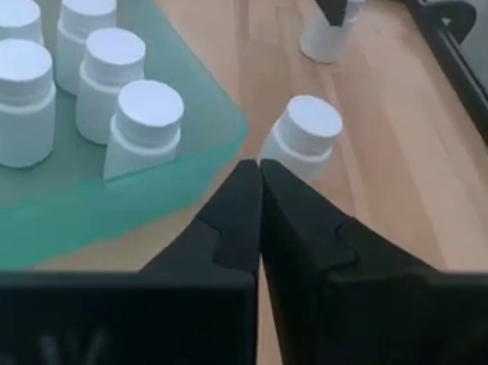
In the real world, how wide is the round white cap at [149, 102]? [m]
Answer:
Best guess: 0.034 meters.
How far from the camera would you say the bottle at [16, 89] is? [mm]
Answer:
Roughly 238 millimeters.
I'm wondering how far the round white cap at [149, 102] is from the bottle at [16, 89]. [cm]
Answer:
Looks like 7.0 centimeters.
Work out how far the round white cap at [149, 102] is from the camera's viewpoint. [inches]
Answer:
9.8 inches.
